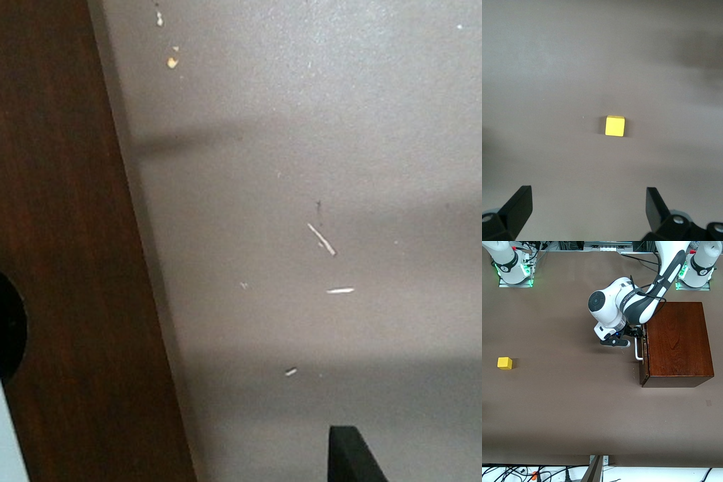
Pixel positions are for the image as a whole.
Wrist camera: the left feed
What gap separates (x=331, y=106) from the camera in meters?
0.222

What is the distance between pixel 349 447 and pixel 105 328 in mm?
115

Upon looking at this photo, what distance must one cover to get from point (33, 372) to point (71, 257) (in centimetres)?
4.6

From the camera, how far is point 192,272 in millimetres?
262

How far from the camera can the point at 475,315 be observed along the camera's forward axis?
0.225 m

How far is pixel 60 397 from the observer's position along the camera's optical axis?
0.182 m

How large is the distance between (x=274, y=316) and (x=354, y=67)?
113 mm

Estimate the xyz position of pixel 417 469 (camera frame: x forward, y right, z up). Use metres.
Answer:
(0.250, 0.078, -0.102)

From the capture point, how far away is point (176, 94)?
0.242 metres

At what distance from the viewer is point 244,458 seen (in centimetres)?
28.0

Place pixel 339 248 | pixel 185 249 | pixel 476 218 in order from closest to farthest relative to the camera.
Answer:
pixel 476 218 → pixel 339 248 → pixel 185 249

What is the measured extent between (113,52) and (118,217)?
0.077 metres

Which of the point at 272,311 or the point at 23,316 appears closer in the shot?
the point at 23,316

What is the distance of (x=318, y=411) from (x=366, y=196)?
10.4cm

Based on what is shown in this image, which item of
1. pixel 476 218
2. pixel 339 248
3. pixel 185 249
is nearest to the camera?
pixel 476 218

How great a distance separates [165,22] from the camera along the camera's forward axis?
0.234 metres

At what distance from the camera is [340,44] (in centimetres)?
21.4

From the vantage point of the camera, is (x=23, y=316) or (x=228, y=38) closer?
(x=23, y=316)

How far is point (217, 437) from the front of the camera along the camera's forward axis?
282 mm

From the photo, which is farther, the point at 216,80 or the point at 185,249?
the point at 185,249

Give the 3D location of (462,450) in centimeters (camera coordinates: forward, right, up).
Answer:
(24.1, 9.4, -8.9)

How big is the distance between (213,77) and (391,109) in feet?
0.246

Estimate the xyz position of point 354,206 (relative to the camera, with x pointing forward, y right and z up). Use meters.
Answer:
(0.229, 0.046, 0.014)
